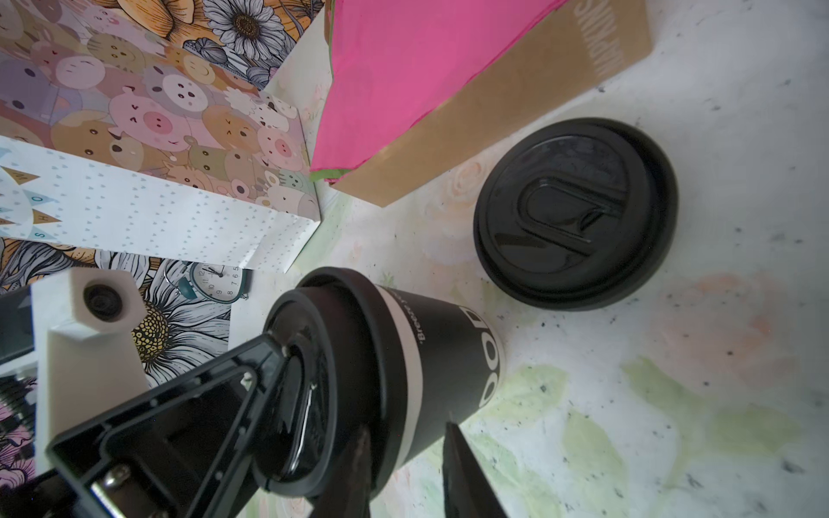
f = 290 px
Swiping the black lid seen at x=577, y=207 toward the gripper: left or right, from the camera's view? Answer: left
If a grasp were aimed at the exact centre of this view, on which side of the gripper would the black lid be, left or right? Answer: right
